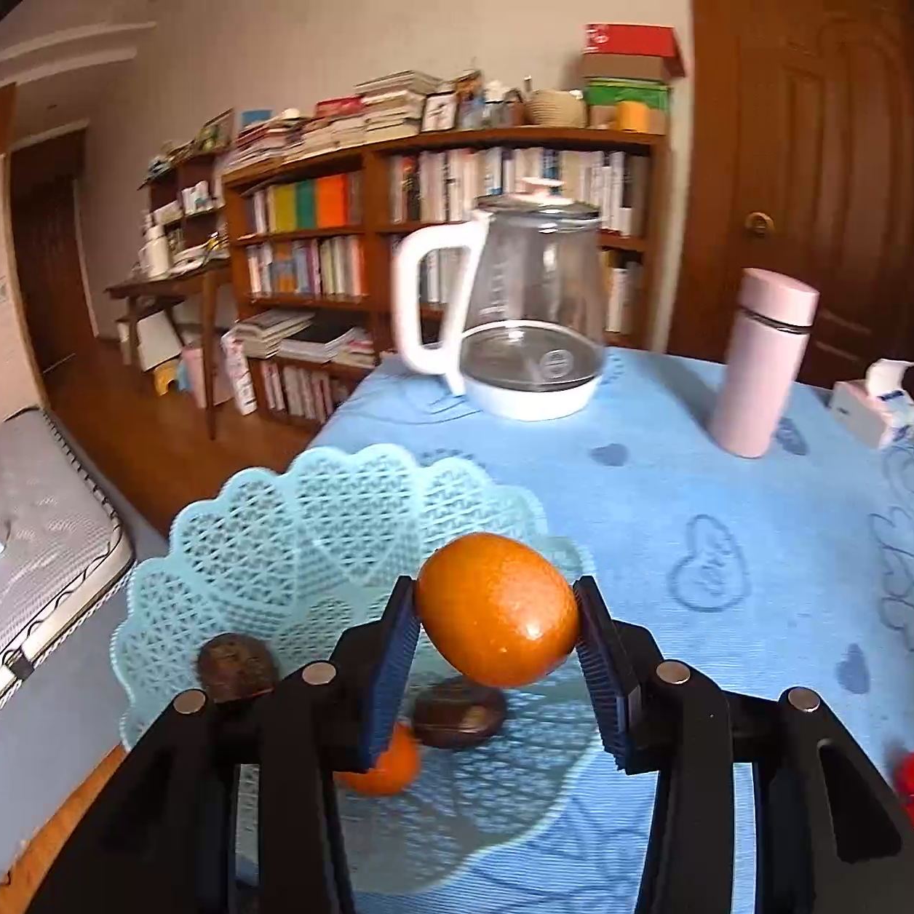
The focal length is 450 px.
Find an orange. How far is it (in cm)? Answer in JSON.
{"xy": [495, 605], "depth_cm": 10.0}
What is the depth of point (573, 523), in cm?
28.6
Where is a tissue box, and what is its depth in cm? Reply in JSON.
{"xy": [859, 408], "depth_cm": 38.8}
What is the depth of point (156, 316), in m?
2.106
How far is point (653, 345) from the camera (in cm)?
119.8
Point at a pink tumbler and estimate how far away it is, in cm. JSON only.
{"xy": [778, 307], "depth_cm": 27.6}
